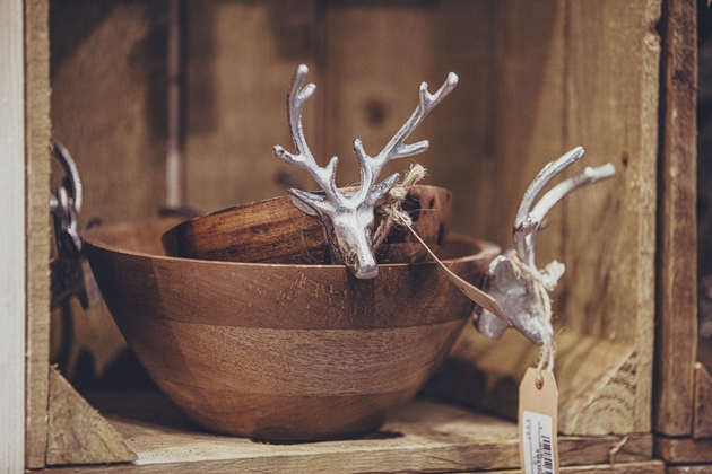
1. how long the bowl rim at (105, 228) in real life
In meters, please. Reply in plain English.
The estimated length of the bowl rim at (105, 228) is 0.291 metres.
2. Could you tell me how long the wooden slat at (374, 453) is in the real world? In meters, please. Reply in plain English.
End to end, the wooden slat at (374, 453) spans about 0.390 metres.
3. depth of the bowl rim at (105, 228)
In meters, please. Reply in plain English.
From the lens, the bowl rim at (105, 228) is about 0.982 metres away.
